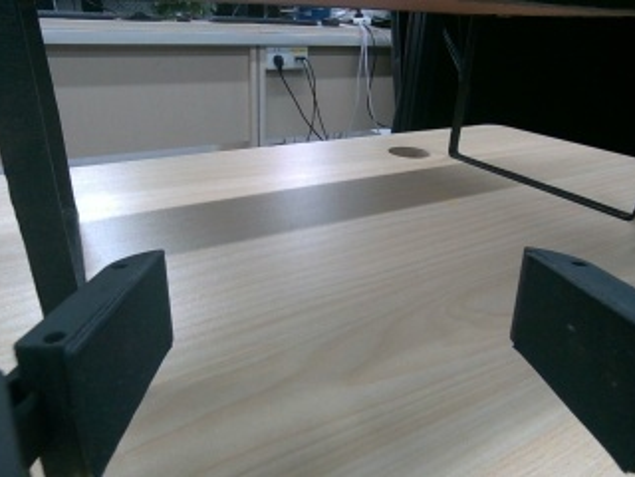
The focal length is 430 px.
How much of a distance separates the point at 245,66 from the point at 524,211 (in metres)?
1.205

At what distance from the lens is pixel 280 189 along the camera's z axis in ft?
0.994

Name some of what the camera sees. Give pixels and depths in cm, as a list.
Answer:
- black shelf leg (26,150): 9.6 cm

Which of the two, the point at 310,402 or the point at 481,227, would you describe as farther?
the point at 481,227

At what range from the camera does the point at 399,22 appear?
142.7 centimetres

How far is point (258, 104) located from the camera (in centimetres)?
138.5

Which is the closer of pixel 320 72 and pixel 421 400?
pixel 421 400

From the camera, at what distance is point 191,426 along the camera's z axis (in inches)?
4.85

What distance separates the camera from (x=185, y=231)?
9.31 inches

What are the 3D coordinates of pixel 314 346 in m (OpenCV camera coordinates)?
(-0.001, 0.039, 0.157)

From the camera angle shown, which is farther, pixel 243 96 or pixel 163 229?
pixel 243 96

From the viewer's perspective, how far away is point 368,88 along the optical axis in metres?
1.572

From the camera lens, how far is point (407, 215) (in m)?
0.273

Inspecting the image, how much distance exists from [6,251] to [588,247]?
314 mm

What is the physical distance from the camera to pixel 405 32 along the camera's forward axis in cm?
141.2

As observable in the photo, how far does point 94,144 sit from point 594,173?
1.220 meters

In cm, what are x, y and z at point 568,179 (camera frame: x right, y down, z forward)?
(20.9, -4.9, 36.2)

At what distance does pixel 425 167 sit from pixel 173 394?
0.297m
